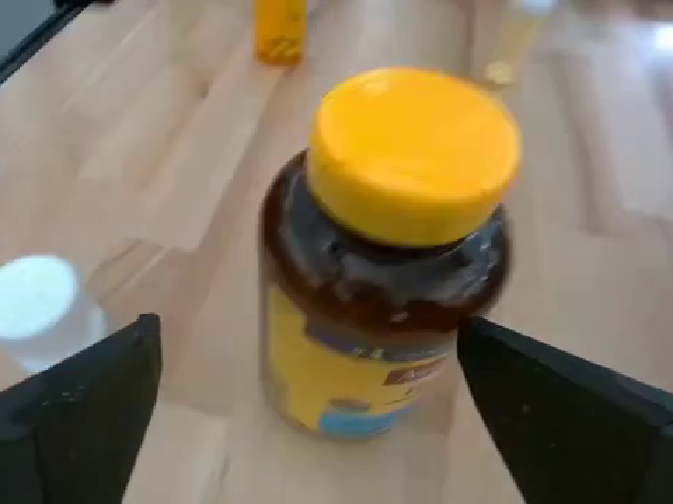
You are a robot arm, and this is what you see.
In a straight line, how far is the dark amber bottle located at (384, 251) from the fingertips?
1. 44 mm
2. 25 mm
2
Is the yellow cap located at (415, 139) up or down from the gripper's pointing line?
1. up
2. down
1
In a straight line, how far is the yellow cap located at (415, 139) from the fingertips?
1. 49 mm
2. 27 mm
1
